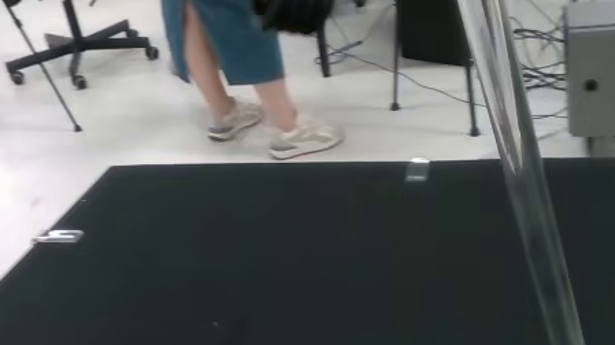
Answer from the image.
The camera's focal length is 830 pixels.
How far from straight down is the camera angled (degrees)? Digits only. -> 64
